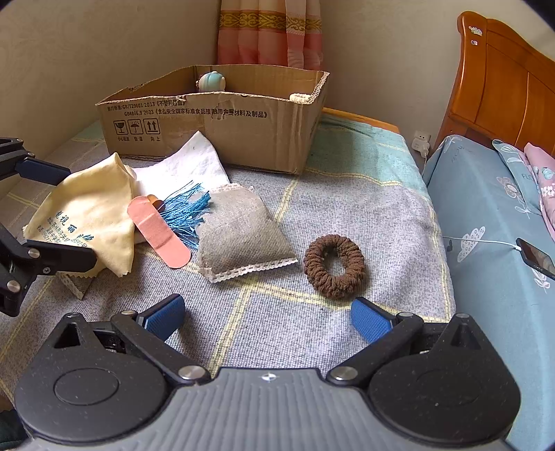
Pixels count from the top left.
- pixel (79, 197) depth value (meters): 0.171
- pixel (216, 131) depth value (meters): 0.229
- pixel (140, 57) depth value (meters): 0.433
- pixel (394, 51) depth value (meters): 0.815
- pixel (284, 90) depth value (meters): 0.400
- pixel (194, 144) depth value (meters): 0.240
